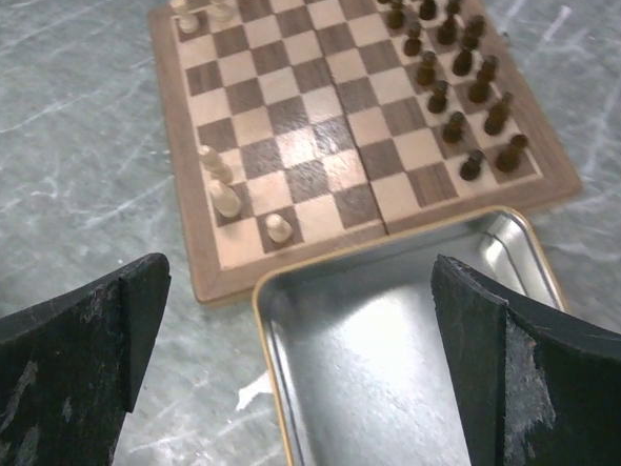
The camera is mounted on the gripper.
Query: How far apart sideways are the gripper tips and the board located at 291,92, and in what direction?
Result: 1.6 centimeters to the left
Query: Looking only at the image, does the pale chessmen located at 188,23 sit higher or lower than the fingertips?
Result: higher
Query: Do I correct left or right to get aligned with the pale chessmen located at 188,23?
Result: left
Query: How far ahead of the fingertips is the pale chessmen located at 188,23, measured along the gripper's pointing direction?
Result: 30.7 centimeters
